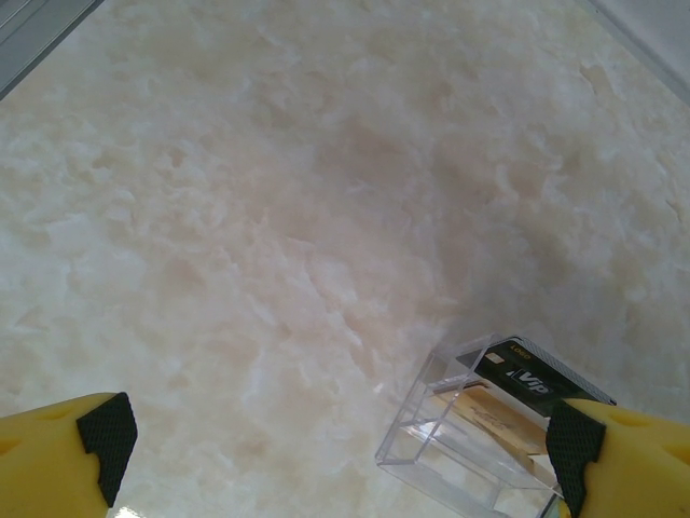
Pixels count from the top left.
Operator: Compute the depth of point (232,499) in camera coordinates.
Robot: 28.5 cm.
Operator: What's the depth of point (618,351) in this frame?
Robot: 38.5 cm.
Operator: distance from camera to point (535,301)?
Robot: 36.8 cm.
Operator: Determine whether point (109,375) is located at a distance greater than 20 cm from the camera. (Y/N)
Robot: Y.
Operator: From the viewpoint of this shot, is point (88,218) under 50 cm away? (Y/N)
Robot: Y.
